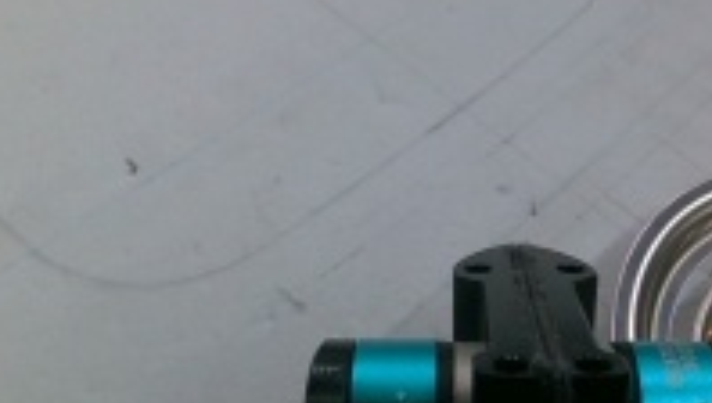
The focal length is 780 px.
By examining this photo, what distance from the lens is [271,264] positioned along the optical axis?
131 millimetres

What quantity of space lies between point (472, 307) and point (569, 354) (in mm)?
18

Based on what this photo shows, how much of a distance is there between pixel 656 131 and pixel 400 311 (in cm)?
6.7

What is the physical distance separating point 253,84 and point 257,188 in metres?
0.025

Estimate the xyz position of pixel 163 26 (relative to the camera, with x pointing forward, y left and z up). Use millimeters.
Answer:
(164, 38, 34)

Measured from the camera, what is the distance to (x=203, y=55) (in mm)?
160

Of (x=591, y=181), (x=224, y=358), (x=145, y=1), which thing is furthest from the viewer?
(x=145, y=1)

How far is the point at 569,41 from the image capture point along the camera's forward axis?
168mm

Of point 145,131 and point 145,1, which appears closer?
point 145,131

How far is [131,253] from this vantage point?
13.1 centimetres

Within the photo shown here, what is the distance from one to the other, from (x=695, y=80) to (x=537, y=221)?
0.179 feet

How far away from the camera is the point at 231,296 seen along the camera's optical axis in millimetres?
127

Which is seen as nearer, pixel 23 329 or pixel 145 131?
pixel 23 329

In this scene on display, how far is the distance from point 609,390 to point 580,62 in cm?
10.9

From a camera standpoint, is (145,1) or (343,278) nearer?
(343,278)

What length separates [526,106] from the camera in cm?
15.5

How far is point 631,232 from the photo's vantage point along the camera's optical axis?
0.137 m

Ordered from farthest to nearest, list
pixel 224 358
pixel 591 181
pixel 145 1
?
1. pixel 145 1
2. pixel 591 181
3. pixel 224 358

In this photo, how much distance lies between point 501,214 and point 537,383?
73 mm

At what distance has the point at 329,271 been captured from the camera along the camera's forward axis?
130 millimetres

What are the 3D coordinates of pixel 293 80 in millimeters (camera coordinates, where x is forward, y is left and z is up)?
(157, 12, 23)

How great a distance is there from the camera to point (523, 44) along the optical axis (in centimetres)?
16.6

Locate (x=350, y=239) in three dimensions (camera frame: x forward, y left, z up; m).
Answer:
(0.134, 0.001, -0.007)
